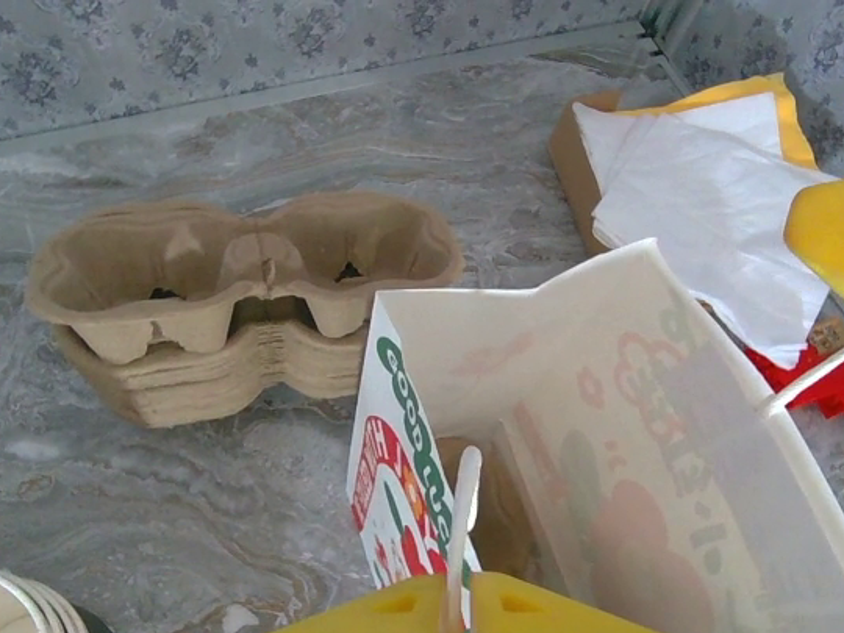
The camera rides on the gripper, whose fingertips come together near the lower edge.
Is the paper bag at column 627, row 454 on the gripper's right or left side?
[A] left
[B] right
B
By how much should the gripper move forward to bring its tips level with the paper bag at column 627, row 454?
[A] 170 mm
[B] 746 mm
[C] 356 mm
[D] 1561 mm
A
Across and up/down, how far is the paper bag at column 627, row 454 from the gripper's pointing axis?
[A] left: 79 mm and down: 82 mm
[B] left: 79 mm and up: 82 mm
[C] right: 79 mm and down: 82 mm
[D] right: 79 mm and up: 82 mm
C
